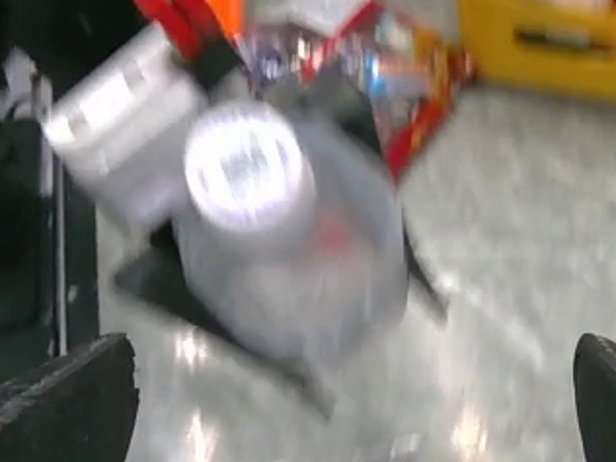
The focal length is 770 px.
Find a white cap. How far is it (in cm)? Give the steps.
Position in the image: (250, 176)
Edge pixels: (190, 190), (298, 147)
Size in pixels = sqrt((298 - 190)**2 + (190 - 147)**2) = 116 px
Actual size ~ 2.9 cm
Distance = focal length * actual size / size in pixels = 770 * 2.9 / 116 = 19.2 cm
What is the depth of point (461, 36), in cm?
62.9
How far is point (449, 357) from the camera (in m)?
0.545
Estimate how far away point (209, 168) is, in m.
0.190
